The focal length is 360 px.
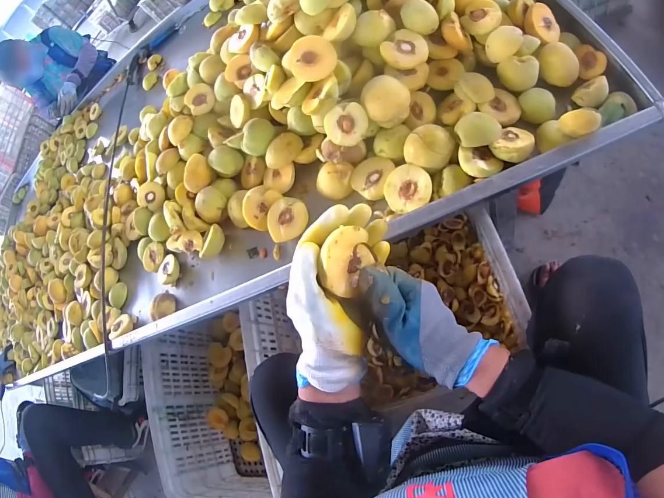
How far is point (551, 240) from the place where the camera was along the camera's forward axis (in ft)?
2.36

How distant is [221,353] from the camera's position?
95.9cm

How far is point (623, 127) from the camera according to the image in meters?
0.31

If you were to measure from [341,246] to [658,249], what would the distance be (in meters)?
0.80

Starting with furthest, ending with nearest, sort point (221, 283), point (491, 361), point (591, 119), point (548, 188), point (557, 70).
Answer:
point (548, 188)
point (221, 283)
point (557, 70)
point (591, 119)
point (491, 361)

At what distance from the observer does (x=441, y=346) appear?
0.30 metres

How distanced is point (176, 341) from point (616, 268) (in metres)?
0.96

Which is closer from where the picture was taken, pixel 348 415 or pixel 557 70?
pixel 348 415

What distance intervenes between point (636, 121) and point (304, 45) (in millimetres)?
444

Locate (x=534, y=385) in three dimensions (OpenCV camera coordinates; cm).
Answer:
(16.8, 12.0, 25.6)

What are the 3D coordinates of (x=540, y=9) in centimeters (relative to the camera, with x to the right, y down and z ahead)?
(30.0, -35.3, 37.5)

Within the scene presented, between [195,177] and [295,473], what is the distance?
47.0 centimetres

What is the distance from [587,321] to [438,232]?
1.503 ft

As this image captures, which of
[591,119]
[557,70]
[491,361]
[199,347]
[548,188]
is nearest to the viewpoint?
[491,361]

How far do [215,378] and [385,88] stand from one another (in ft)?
2.79

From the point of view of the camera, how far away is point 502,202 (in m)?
0.53

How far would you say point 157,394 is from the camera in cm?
76.3

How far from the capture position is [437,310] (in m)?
0.32

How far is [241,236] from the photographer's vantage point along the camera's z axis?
0.57 m

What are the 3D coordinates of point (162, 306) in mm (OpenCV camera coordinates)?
(-299, 102, 578)

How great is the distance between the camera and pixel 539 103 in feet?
1.27

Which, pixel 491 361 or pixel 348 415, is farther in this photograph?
pixel 348 415
